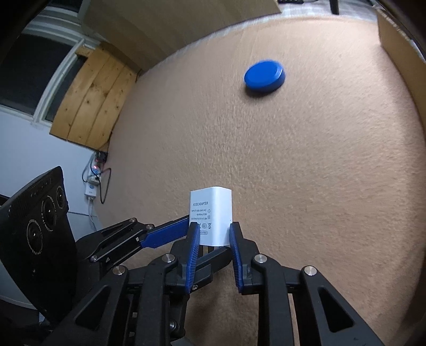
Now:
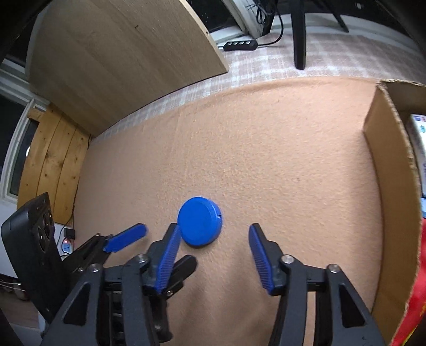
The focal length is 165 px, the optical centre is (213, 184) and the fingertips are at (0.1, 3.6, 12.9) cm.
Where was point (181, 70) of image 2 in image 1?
[243, 7]
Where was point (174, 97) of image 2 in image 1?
[236, 26]
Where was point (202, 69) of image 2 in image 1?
[261, 7]
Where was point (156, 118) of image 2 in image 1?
[219, 38]
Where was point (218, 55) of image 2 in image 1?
[274, 1]
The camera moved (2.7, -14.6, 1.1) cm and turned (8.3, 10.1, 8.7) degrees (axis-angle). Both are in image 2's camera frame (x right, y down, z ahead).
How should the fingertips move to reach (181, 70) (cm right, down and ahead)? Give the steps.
Match in image 1: (243, 7)
Lens distortion: too large to triangulate
Estimated depth: about 22.2 cm
Right of the camera: about -5.4 cm
Down from the camera: about -19.0 cm
From the fingertips = (right, down, depth) - fingertips = (-5.4, -19.0, 22.2) - (0.1, 3.6, 12.9) = (-5.5, -22.6, 9.3) cm
Between the fingers? no
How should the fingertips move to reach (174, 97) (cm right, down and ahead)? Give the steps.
Match in image 1: (236, 26)
Lens distortion: too large to triangulate
Estimated depth: about 26.4 cm
Right of the camera: about -7.1 cm
Down from the camera: about -15.9 cm
From the fingertips = (right, down, depth) - fingertips = (-7.1, -15.9, 26.4) - (0.1, 3.6, 12.9) = (-7.2, -19.5, 13.5) cm
Between the fingers? no
